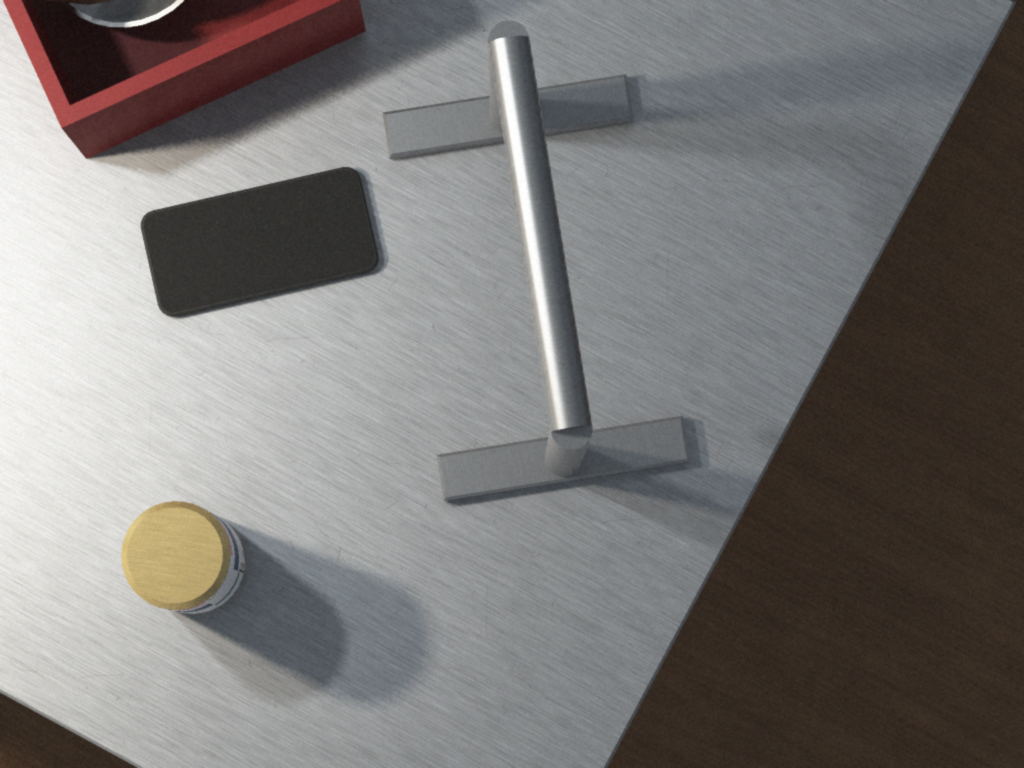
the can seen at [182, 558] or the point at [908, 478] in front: The can seen at [182, 558].
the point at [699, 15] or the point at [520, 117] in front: The point at [520, 117].
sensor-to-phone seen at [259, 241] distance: 210 centimetres.
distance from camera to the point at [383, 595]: 209 centimetres.
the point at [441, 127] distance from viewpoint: 210 centimetres.
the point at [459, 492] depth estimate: 208 centimetres.
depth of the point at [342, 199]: 210 centimetres.
